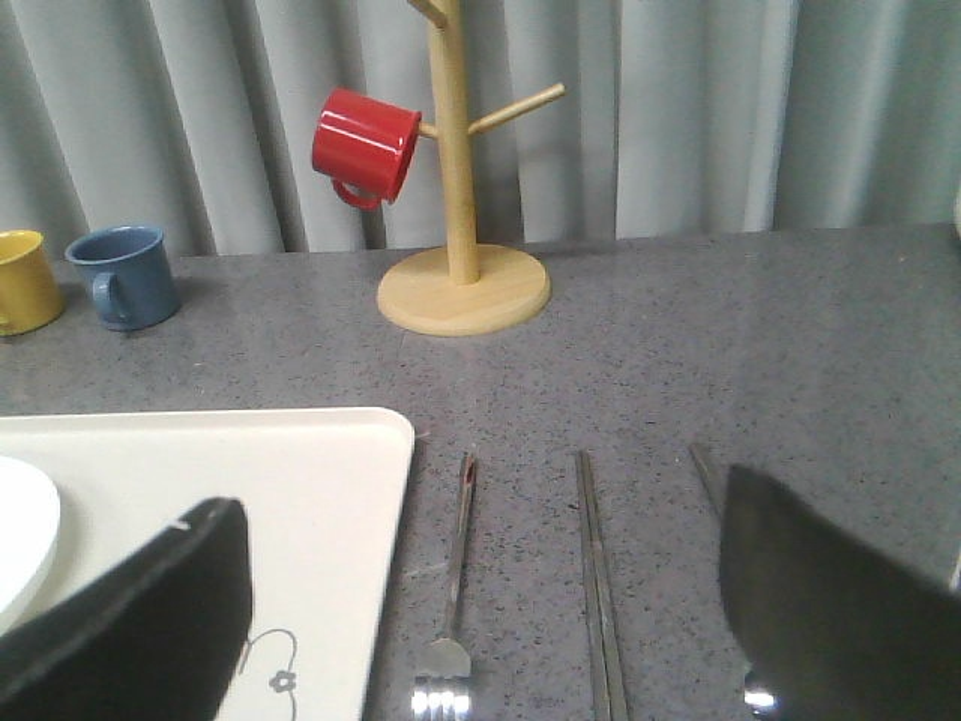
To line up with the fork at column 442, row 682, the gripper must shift left.
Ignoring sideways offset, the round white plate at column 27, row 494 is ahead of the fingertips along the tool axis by 27.4 centimetres.
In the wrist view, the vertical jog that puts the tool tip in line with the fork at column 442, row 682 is 18.6 centimetres down.
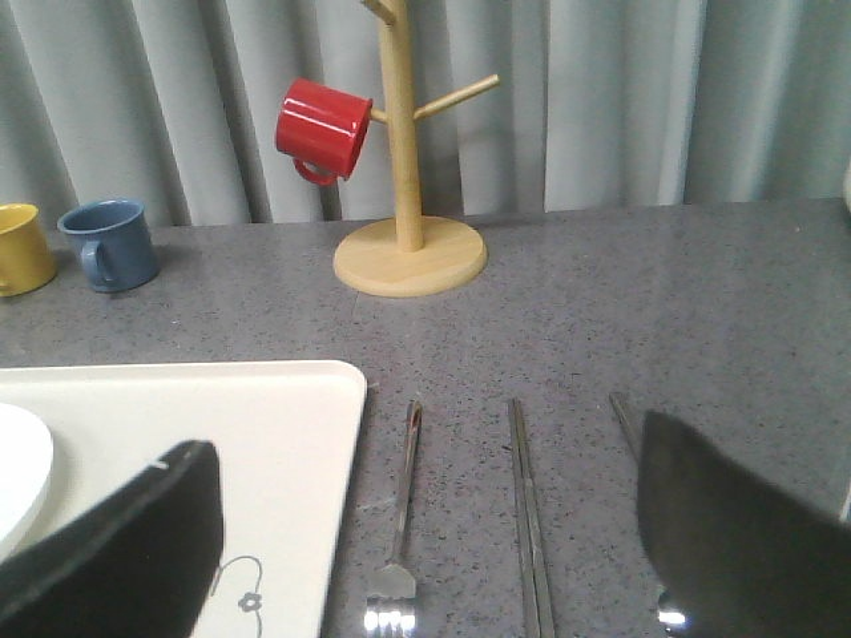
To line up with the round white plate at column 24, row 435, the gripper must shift left.
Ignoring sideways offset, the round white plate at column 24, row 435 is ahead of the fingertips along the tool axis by 27.5 centimetres.
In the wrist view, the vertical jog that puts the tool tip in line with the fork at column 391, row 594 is 18.1 centimetres down.
